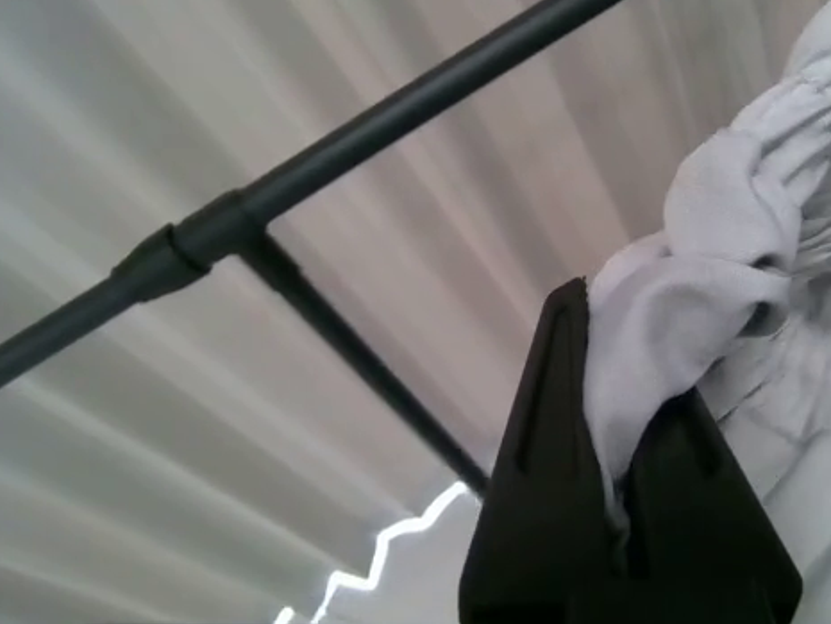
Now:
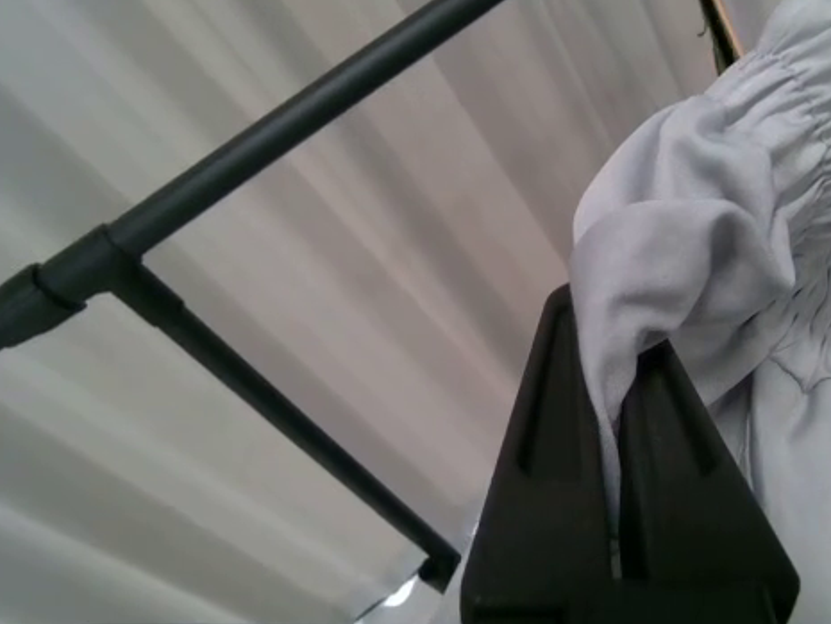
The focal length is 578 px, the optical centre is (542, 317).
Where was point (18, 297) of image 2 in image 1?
[155, 256]
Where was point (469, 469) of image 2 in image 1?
[502, 406]
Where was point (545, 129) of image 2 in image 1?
[620, 75]
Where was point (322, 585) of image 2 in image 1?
[356, 499]
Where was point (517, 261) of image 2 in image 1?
[573, 210]
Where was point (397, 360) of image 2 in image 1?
[445, 297]
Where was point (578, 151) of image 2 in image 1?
[649, 100]
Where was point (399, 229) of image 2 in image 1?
[460, 168]
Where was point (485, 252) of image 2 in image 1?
[543, 198]
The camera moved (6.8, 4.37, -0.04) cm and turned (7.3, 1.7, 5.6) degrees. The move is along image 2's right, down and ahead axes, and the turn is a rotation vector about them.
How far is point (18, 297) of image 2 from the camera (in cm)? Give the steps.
Match in image 1: (155, 256)
Lens distortion: small
With the camera's turn undone = (155, 256) rotated by (-7.3, -1.7, -5.6) degrees = (130, 369)
Parallax in x = 130 − 18 = 112 px
Pixels from centre = 130 − 542 = -412 px
Depth = (focal length × move right − pixels from centre × move ahead) / parallax = (578 × 6.8 − (-412) × (-0.04)) / 112 = (3930.4 − 16.48) / 112 = 3913.92 / 112 = 34.9 cm
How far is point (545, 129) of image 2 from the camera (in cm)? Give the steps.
Match in image 1: (620, 75)
Lens distortion: small
With the camera's turn undone = (620, 75) rotated by (-7.3, -1.7, -5.6) degrees = (580, 153)
Parallax in x = 580 − 545 = 35 px
Pixels from centre = 580 − 542 = 38 px
Depth = (focal length × move right − pixels from centre × move ahead) / parallax = (578 × 6.8 − 38 × (-0.04)) / 35 = (3930.4 − (-1.52)) / 35 = 3931.92 / 35 = 112.3 cm
